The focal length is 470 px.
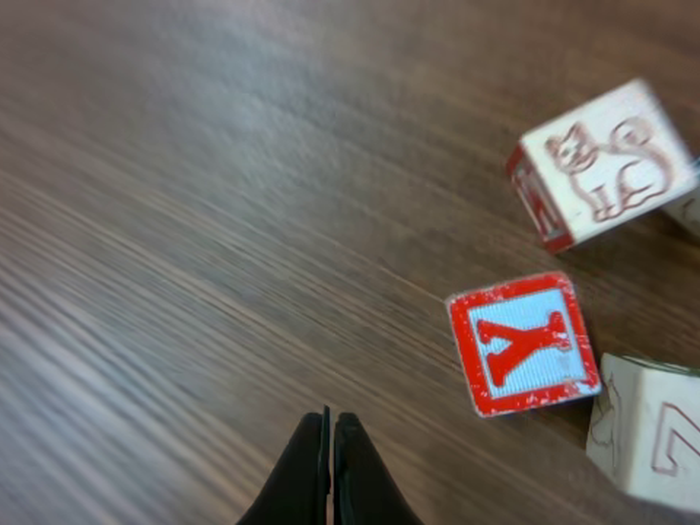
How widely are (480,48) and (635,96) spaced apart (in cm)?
5.4

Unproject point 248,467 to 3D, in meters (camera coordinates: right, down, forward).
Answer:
(-0.034, 0.069, 0.158)

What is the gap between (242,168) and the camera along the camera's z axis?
0.164 meters

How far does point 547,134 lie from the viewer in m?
0.117

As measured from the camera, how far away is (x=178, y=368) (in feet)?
0.539

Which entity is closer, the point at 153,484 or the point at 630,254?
the point at 630,254

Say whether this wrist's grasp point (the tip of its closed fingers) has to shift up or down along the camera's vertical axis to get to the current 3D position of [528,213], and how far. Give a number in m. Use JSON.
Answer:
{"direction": "up", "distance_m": 0.049}

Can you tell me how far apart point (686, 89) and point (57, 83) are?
0.217 metres

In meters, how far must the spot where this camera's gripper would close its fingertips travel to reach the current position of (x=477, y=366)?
0.043

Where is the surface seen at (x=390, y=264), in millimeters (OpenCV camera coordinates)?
(13, 1, 153)

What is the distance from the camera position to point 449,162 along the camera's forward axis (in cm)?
15.1

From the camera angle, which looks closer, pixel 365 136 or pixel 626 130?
pixel 626 130

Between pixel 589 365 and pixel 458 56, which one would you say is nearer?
pixel 589 365

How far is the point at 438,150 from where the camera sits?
0.152m

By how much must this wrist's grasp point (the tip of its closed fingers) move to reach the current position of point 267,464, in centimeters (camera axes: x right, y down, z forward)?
(-2.4, 3.3, 6.2)

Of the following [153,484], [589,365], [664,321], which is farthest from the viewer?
[153,484]

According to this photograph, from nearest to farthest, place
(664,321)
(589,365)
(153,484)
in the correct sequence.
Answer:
(589,365) < (664,321) < (153,484)

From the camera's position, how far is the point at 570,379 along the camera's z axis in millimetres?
113

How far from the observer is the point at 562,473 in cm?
14.1

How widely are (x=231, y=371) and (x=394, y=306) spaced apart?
6.0 cm

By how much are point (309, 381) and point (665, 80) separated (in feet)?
0.464

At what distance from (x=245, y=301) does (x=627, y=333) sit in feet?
0.388

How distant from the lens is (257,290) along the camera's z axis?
0.160 metres

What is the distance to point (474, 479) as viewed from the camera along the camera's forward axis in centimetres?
14.5

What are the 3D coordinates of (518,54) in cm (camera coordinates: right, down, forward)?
(5.2, -6.5, 14.9)

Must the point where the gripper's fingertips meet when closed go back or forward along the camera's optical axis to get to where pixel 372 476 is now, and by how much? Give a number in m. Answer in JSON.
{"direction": "back", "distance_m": 0.028}

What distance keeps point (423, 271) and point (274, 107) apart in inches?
3.00
